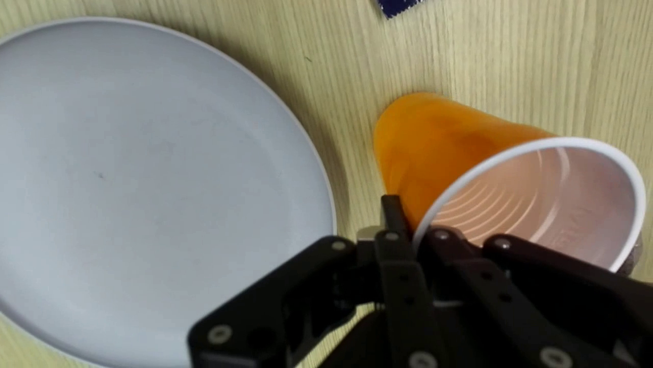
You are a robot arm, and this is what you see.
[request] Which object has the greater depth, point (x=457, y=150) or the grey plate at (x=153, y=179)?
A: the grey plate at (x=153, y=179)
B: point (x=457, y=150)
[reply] A
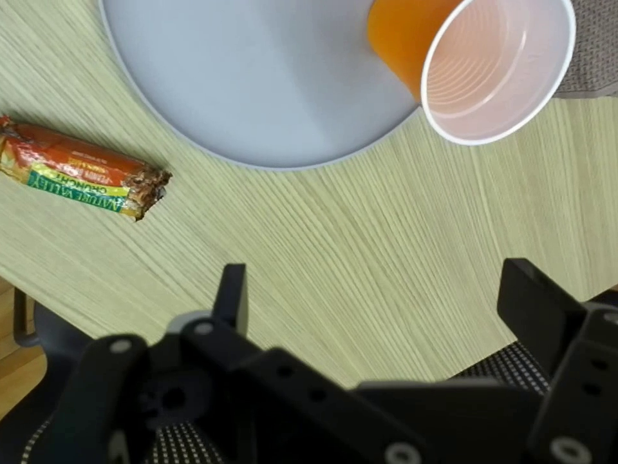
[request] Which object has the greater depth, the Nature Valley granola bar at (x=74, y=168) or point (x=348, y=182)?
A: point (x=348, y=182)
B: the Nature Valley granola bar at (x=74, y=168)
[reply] A
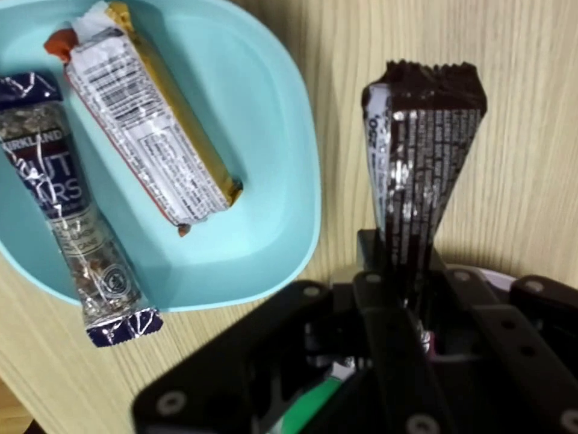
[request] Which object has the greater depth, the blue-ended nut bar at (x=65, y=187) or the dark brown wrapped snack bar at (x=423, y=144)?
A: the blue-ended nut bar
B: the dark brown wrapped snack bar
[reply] A
